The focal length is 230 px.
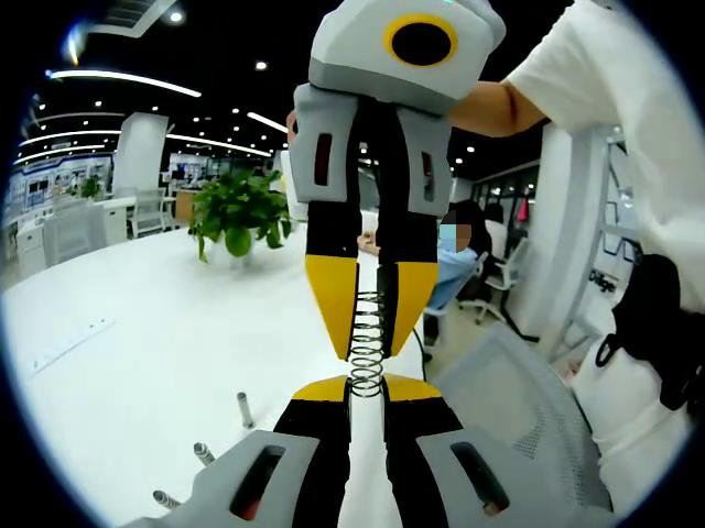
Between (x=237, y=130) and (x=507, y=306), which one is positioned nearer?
(x=507, y=306)

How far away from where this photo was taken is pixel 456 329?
2.07 meters

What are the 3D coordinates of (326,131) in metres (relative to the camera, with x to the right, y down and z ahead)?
(-0.015, -0.061, 0.090)

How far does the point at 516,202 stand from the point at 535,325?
2.63m

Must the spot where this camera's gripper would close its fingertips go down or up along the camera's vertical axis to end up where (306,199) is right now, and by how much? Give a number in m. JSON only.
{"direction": "up", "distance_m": 0.086}

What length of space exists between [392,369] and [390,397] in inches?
12.77

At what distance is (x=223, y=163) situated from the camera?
515.1 cm

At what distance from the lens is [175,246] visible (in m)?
0.70

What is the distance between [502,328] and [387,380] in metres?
0.26

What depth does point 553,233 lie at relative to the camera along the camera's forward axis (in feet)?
5.88

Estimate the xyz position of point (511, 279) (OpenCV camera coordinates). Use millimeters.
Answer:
(1594, 130, 2110)

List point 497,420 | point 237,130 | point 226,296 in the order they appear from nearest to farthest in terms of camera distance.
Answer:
point 497,420 < point 226,296 < point 237,130

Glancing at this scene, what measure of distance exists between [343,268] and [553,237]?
8.636 feet

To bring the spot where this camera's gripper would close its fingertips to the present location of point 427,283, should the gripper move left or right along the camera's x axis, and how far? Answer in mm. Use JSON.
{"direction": "right", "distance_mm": 27}

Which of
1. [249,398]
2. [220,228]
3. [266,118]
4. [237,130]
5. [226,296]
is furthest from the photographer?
[237,130]

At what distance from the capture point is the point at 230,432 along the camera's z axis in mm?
194

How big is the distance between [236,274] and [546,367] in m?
0.72

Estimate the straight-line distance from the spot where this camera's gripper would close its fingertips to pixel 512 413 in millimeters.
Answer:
220

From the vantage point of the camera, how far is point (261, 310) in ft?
1.56

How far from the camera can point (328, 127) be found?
9.0 centimetres

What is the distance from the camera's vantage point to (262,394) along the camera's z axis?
0.888 feet

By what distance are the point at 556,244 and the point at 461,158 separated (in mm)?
4152

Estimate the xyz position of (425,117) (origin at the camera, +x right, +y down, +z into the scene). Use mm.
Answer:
(34, -80, 102)

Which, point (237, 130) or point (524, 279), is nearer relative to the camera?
point (524, 279)

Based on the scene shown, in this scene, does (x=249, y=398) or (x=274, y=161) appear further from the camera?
(x=274, y=161)

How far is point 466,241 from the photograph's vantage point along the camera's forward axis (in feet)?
3.37

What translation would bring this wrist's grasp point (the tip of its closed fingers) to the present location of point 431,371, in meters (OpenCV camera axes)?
(0.477, 0.655, 1.330)
